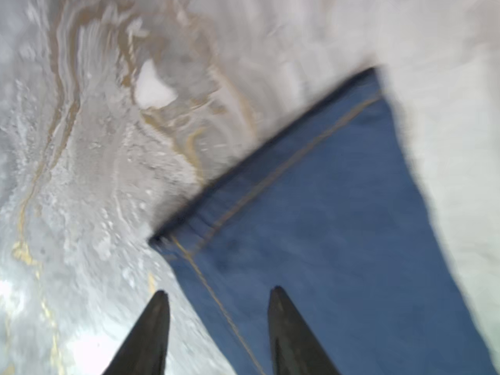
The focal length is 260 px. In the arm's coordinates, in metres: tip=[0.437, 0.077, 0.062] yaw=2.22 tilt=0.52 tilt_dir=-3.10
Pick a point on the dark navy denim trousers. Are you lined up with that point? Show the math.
Dark navy denim trousers: pixel (312, 221)
Going straight down, the gripper lands at: (187, 251)
Error right in the image ≈ 0.079 m
Error up in the image ≈ 0.009 m
Image right, in the arm's axes = (cos(yaw), sin(yaw)) = (cos(2.22), sin(2.22)) = (-0.605, 0.797)
Image up, in the arm's axes = (-sin(yaw), cos(yaw)) = (-0.797, -0.605)
Move = error right * image right + error up * image up = 0.079 * (-0.605, 0.797) + 0.009 * (-0.797, -0.605) = (-0.055, 0.058) m
New position = tip + move = (0.437, 0.077) + (-0.055, 0.058) = (0.382, 0.135) m
Length of the move = sqrt((-0.055)^2 + 0.058^2) = 0.080 m
Lined up (within 0.02 m)? 0.080 >= 0.02, so no
